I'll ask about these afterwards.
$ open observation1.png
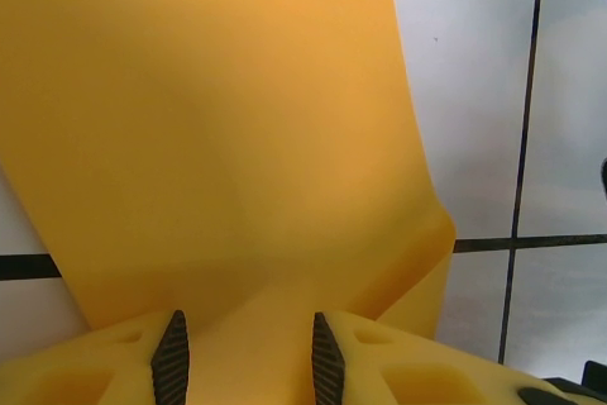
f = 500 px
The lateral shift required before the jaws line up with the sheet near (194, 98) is one centimetre to the left.
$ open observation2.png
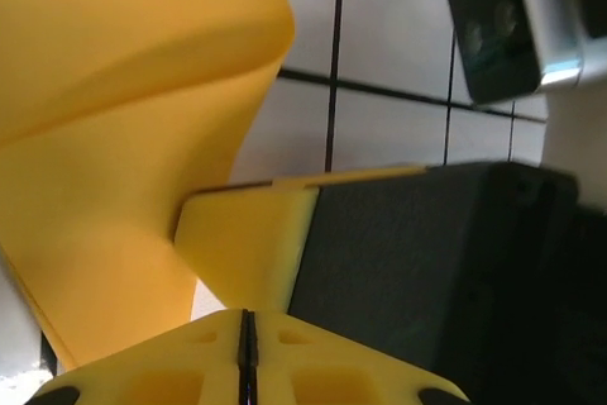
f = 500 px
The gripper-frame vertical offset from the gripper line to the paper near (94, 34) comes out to five centimetres up.
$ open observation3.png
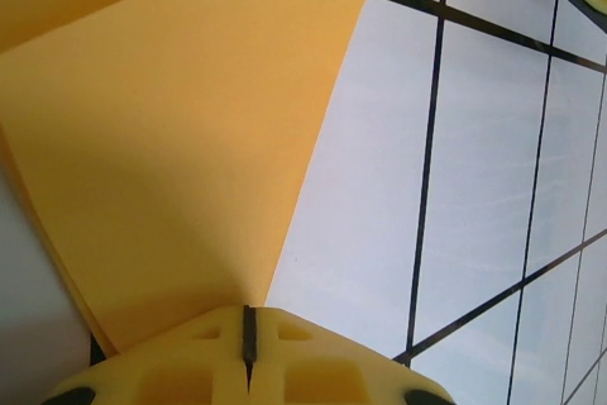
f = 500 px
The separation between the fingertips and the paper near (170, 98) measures five centimetres.
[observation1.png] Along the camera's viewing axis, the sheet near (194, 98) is nine centimetres out.
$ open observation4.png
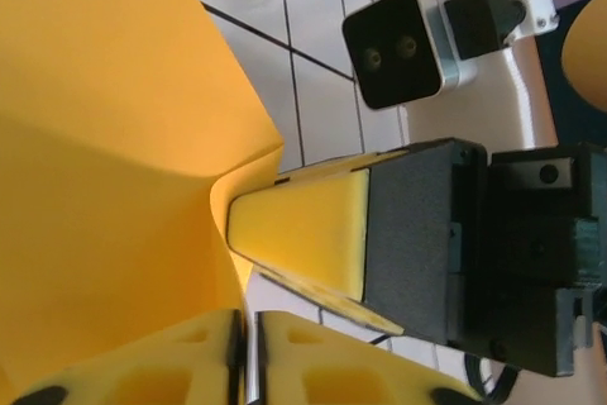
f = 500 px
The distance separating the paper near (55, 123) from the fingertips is eight centimetres.
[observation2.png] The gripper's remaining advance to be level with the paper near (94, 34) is four centimetres.
